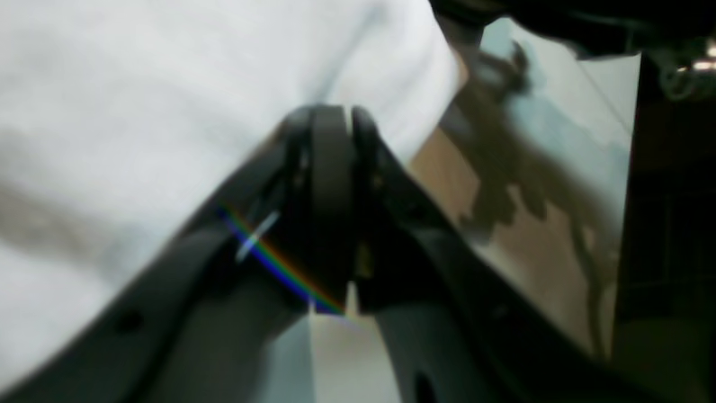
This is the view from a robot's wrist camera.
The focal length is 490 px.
- How far off is the surface at (465, 7) from the surface at (399, 201)? Answer in cm. Return JSON.
- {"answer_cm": 11.6}
- Checking: how far is the surface at (238, 219) from my camera right now? Answer in cm. Return JSON.
- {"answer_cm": 8.3}
- Less than 4cm from the camera: is that where the surface at (246, 191) is? Return JSON.
- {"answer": false}
- Is distance camera to the surface at (269, 194) smaller than 5.8cm? Return JSON.
- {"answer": false}
- Can you estimate how far the surface at (246, 191) is from the surface at (269, 194)? Answer in cm. Return JSON.
- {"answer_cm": 0.4}
